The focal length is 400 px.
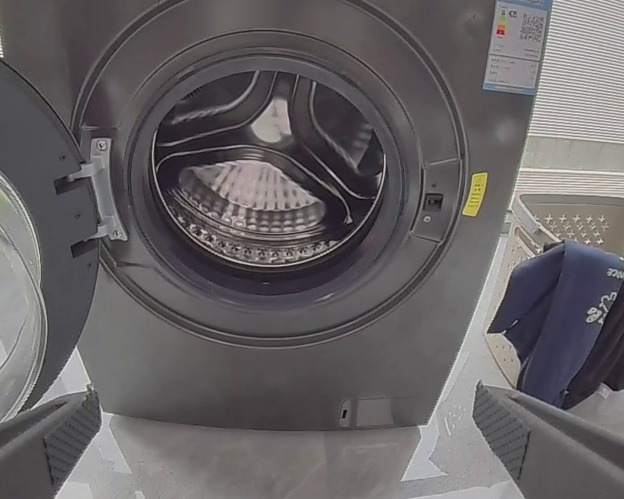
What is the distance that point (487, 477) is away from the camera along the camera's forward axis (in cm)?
63.6

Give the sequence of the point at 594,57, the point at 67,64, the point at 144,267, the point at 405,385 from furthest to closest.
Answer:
1. the point at 594,57
2. the point at 405,385
3. the point at 144,267
4. the point at 67,64

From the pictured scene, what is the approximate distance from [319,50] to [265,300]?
315mm

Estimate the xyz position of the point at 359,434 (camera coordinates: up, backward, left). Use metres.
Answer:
(-0.339, -0.706, -0.088)

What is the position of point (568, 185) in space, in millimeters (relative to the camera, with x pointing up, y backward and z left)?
(223, -1396, -998)

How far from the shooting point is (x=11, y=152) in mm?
296

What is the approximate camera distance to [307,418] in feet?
2.186

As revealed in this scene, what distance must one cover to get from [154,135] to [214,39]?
4.87 inches

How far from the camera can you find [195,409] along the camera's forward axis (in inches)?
25.45

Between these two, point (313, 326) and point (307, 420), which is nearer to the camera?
point (313, 326)

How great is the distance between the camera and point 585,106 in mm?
1232

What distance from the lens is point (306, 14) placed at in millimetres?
332

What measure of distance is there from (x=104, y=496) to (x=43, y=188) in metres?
0.515

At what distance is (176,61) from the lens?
1.153ft

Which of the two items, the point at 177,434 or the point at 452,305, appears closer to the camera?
the point at 452,305

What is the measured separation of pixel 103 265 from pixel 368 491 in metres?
0.541

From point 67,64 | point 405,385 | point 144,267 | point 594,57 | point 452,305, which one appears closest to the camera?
point 67,64

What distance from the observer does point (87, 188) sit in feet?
1.246

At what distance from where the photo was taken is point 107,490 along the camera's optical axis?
1.834ft

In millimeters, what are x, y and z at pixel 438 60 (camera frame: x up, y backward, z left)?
(183, -361, -128)

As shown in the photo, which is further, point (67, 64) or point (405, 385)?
point (405, 385)

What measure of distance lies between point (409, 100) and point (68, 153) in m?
0.353

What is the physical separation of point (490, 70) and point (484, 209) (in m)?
0.164
